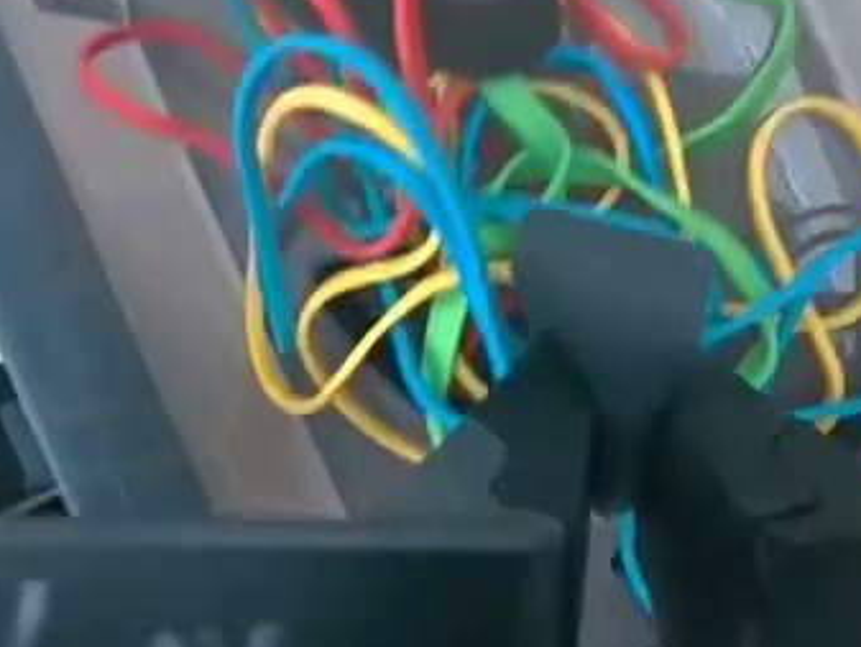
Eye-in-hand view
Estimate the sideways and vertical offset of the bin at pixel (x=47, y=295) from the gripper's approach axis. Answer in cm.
Go 11.2 cm left and 2.1 cm down.
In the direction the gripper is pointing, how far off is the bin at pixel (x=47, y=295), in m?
Something like 0.061 m.
